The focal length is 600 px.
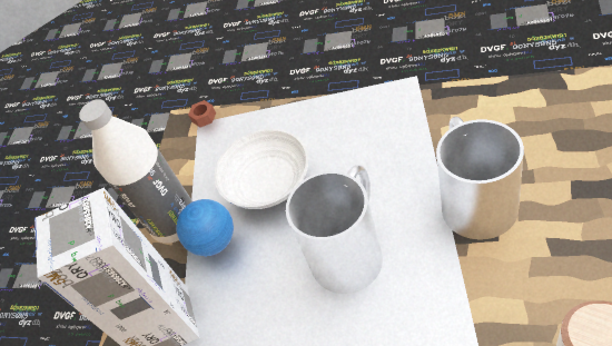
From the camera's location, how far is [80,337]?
5.419 ft

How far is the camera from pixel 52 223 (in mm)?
517

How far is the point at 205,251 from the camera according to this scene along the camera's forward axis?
67.0cm

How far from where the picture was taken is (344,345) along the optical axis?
1.981ft

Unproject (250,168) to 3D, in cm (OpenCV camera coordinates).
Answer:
(-7.1, -0.6, 76.9)

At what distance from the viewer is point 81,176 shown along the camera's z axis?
205.3 cm

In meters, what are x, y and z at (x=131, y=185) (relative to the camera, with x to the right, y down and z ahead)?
(-0.189, 0.013, 0.637)

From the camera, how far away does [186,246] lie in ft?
2.204

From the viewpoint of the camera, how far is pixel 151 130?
2109 mm

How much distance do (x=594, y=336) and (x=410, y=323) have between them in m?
0.200

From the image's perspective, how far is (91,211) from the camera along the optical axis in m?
0.514

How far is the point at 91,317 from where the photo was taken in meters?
0.550

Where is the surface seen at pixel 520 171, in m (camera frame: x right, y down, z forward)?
(0.198, 0.000, 0.583)
